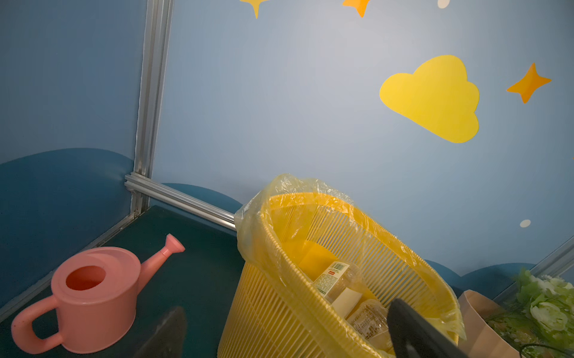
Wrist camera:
Q: Tell me the distance from the camera to the surface at (x=97, y=86). No need to be exact.
A: 36 centimetres
Q: between the surface at (x=177, y=226) and the surface at (x=209, y=334) which is further from camera
A: the surface at (x=177, y=226)
Q: Quick one: depth of the surface at (x=279, y=269)? No need to be exact.
A: 19 centimetres
Q: The surface at (x=392, y=186) and the surface at (x=307, y=238): which one is nearer to the camera?
A: the surface at (x=307, y=238)
